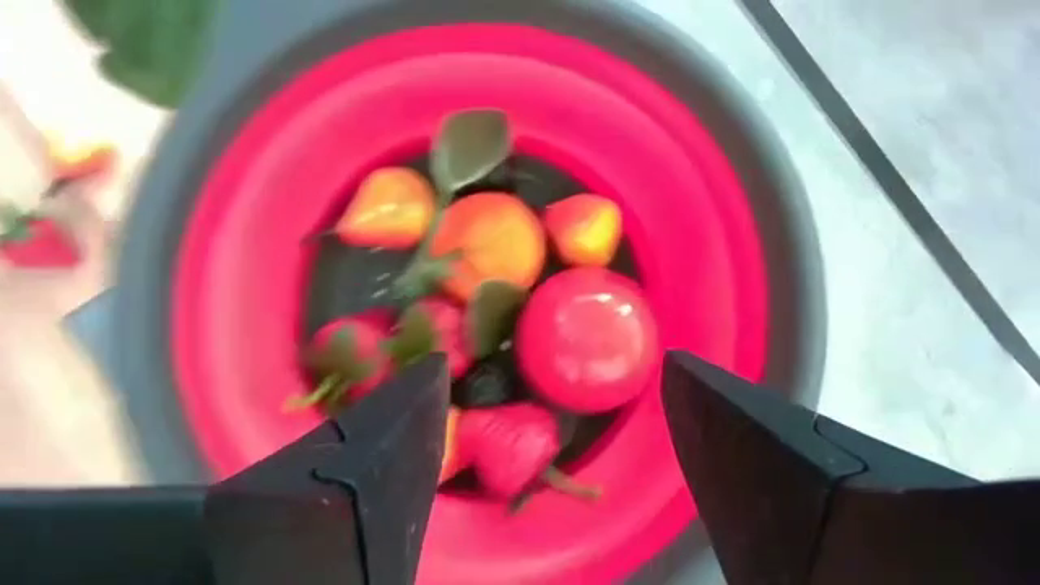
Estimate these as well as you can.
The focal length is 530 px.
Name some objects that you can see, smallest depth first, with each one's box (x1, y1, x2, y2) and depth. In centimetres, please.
1. red collapsible bowl: [167, 23, 801, 585]; 16.5 cm
2. green leafy vegetable: [392, 109, 512, 302]; 18.1 cm
3. red strawberry: [286, 315, 390, 410]; 18.1 cm
4. red strawberry: [458, 403, 601, 499]; 18.3 cm
5. green leafy vegetable: [63, 0, 219, 107]; 18.7 cm
6. red tomato: [515, 268, 660, 413]; 18.7 cm
7. red strawberry: [418, 297, 473, 380]; 18.7 cm
8. orange fruit: [431, 192, 546, 302]; 18.8 cm
9. green leafy vegetable: [465, 281, 526, 359]; 18.9 cm
10. orange fruit: [335, 167, 436, 249]; 19.4 cm
11. orange fruit: [544, 193, 622, 266]; 20.6 cm
12. red strawberry: [0, 218, 81, 268]; 30.9 cm

